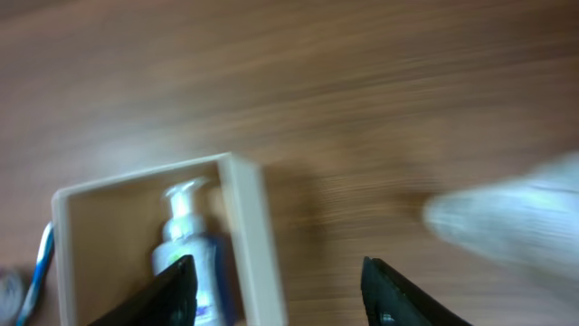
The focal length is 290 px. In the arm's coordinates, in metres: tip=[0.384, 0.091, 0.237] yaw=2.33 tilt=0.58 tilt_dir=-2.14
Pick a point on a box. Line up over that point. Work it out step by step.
Box: pixel (109, 212)
Spot straight below the gripper: (321, 221)
Offset right in the image ≈ -0.243 m
Offset up in the image ≈ 0.007 m
Image right, in the arm's axes = (cos(yaw), sin(yaw)) = (cos(2.33), sin(2.33)) = (-0.688, 0.725)
Image up, in the arm's axes = (-sin(yaw), cos(yaw)) = (-0.725, -0.688)
Move = offset right × image right + offset up × image up = -0.243 × (-0.688, 0.725) + 0.007 × (-0.725, -0.688) = (0.162, -0.181) m
Target = tip + move = (0.384, 0.091) + (0.162, -0.181) = (0.546, -0.090) m
Length of the move = √(0.162² + (-0.181)²) = 0.243 m
Lined up before the move (within 0.02 m)? 0.243 ≥ 0.02, so no
